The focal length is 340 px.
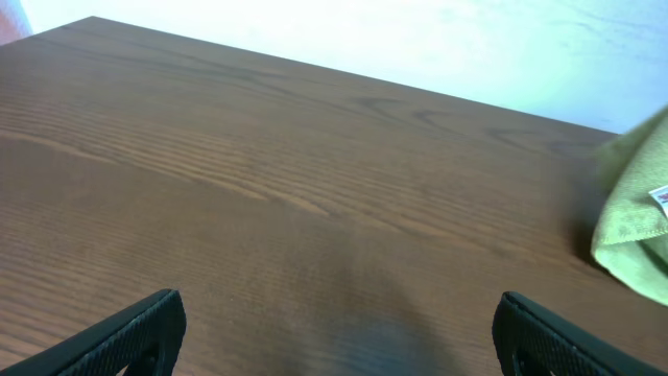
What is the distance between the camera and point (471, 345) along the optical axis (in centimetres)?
25.0

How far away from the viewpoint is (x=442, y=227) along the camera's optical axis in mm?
341

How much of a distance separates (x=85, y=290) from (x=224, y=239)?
102 millimetres

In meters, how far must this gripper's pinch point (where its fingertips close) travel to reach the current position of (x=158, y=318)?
0.045

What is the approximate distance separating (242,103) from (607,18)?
55.7 centimetres

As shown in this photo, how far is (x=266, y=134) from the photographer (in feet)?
1.375

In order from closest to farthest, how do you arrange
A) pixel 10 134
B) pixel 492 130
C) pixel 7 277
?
pixel 7 277 < pixel 10 134 < pixel 492 130

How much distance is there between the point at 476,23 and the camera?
1.772 feet

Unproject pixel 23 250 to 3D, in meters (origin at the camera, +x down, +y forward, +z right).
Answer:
(0.046, 0.254, -0.237)

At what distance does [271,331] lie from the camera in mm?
236

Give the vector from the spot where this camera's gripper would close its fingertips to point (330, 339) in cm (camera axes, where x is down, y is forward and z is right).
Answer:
(7.3, 14.3, -0.3)

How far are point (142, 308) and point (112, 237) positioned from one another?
24.0 centimetres

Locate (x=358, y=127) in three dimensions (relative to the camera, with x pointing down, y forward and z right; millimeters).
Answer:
(-83, 463, 30)

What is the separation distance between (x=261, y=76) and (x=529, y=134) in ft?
1.414

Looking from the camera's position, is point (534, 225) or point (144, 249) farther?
point (534, 225)

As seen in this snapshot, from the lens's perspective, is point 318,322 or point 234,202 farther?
point 234,202

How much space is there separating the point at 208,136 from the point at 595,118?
64.0 centimetres

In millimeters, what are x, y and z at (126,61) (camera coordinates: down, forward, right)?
(-193, 508, -317)

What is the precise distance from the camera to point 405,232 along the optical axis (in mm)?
328

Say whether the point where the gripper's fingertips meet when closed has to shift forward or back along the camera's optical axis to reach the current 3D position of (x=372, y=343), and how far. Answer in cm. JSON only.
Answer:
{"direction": "forward", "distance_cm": 14.6}

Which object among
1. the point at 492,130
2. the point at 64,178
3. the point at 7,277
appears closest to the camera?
the point at 7,277

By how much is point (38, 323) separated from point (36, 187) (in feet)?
0.473

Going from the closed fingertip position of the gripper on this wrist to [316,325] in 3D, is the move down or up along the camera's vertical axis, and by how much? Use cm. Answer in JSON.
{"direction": "down", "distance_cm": 6.5}

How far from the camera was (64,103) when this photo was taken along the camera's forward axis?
40.2 centimetres

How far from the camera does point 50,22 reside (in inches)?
26.19

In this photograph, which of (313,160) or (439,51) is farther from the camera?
(439,51)

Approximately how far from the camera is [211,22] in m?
0.612
